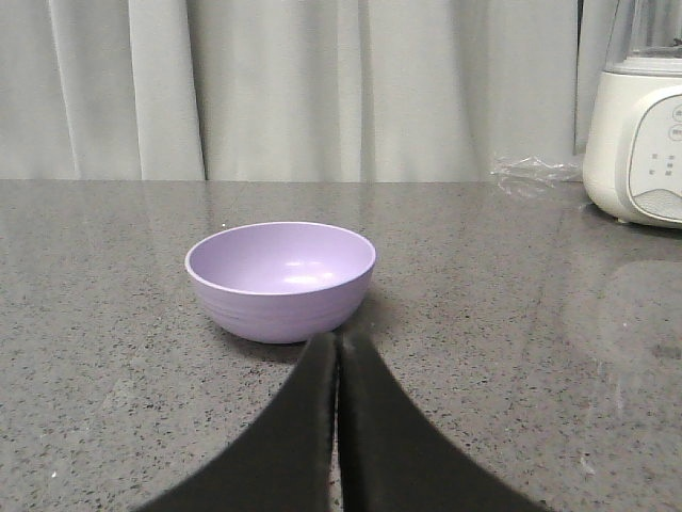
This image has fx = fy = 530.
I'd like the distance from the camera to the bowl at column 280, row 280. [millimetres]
426 millimetres
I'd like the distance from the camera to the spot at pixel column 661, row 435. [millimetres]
287 millimetres
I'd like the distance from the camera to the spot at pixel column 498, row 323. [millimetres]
400 millimetres
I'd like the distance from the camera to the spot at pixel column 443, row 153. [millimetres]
797 millimetres
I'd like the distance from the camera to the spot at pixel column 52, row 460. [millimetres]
270 millimetres
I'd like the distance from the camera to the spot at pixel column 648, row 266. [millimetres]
501 millimetres
